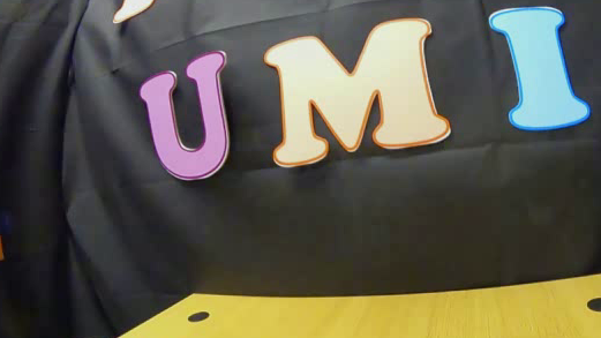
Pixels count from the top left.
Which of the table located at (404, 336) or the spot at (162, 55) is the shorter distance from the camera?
table located at (404, 336)

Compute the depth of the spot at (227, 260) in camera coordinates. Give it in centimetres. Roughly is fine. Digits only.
89

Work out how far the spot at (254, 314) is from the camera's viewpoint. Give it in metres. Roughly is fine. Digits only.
0.79

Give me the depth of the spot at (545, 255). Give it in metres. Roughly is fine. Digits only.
0.61

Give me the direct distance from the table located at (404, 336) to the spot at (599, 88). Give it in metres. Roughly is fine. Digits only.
0.69

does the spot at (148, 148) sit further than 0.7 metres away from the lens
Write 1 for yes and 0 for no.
1

